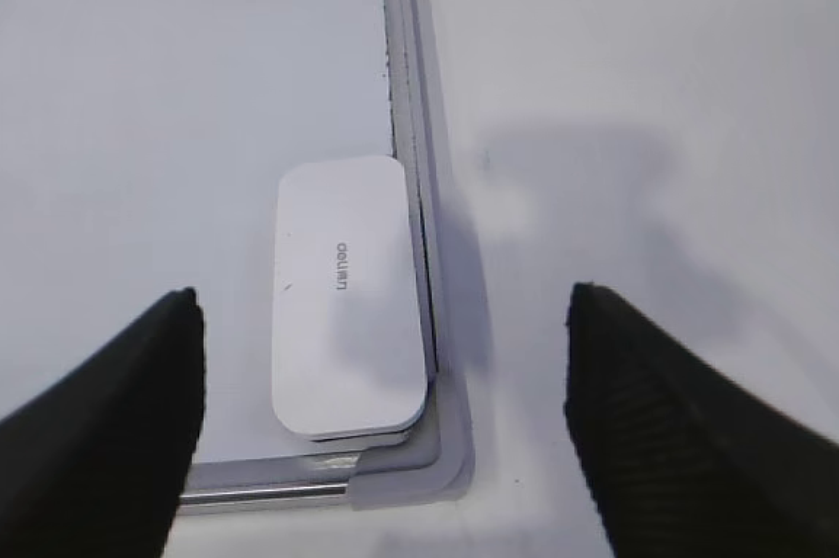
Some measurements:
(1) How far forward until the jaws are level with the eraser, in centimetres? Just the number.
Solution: 15.0
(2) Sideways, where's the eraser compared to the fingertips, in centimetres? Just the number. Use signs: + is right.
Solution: -1.0
